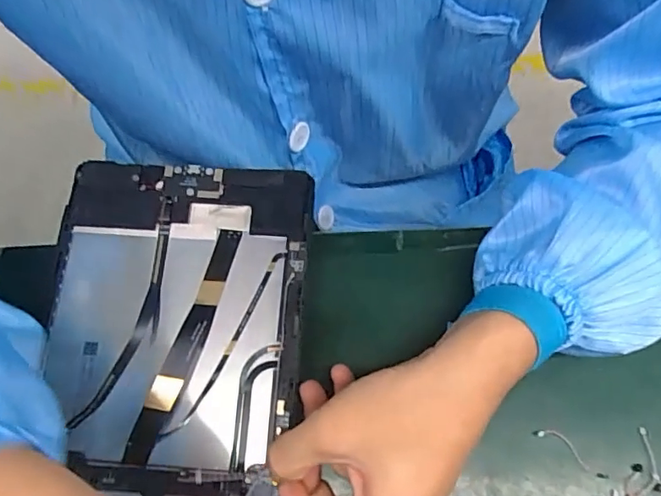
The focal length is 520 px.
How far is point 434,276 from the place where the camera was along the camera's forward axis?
32.9cm

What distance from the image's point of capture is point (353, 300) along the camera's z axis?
13.19 inches

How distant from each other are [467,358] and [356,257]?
130 millimetres

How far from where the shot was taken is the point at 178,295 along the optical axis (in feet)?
1.014

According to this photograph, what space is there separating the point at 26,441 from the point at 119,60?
0.612 feet

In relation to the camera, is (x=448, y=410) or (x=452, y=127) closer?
(x=448, y=410)

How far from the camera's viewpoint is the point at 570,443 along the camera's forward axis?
11.50 inches

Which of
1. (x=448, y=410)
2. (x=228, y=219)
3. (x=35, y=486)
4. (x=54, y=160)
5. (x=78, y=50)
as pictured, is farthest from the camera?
(x=54, y=160)

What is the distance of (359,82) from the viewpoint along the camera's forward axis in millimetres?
313

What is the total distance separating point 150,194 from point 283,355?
13.4cm

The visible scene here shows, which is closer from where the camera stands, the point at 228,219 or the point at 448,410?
the point at 448,410

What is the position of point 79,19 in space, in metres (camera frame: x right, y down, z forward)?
(-0.116, -0.105, 0.253)

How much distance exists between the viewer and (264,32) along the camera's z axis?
0.929 feet

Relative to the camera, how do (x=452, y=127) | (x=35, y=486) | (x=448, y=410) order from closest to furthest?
(x=35, y=486) < (x=448, y=410) < (x=452, y=127)

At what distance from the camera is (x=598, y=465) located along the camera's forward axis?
0.288 meters

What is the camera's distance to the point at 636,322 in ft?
0.826

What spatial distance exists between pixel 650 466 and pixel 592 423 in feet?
0.127

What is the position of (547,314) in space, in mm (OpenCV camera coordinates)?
(102, 32, 241)

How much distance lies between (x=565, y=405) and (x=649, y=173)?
0.449 feet

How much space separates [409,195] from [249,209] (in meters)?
0.193

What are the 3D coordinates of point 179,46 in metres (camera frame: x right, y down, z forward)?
(-0.082, -0.109, 0.296)

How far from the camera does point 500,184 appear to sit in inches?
19.47

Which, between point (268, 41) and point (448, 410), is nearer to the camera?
point (448, 410)
